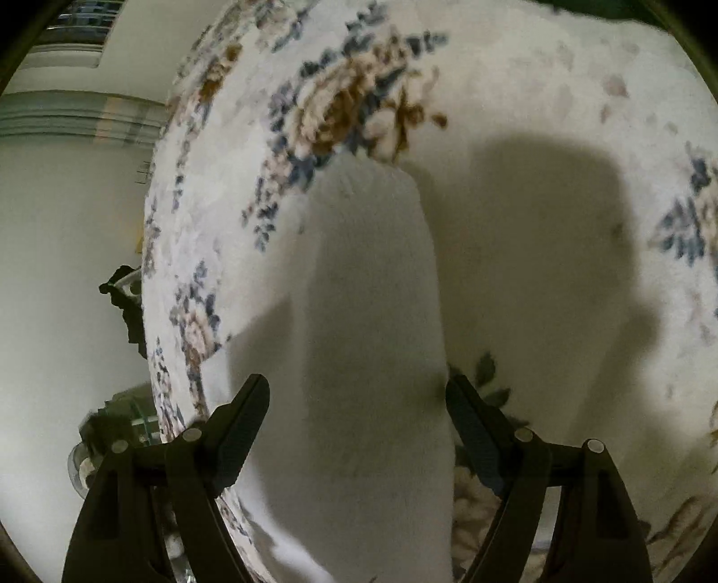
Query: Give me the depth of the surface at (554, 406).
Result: About 10.3 cm.
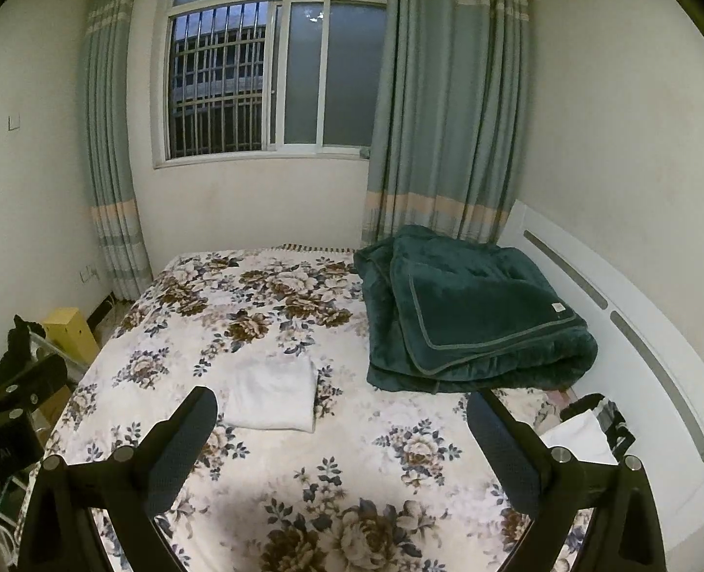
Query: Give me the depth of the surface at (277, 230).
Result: About 180.3 cm.
